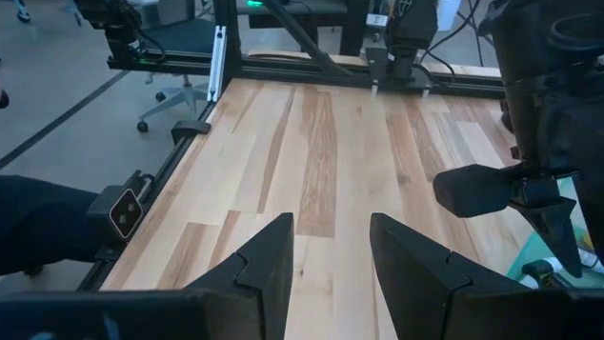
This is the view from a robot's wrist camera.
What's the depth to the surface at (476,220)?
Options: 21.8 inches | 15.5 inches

15.5 inches

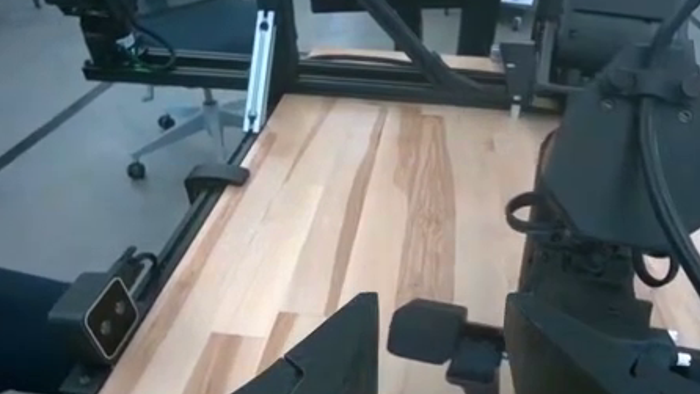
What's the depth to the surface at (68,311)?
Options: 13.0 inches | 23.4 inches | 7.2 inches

13.0 inches

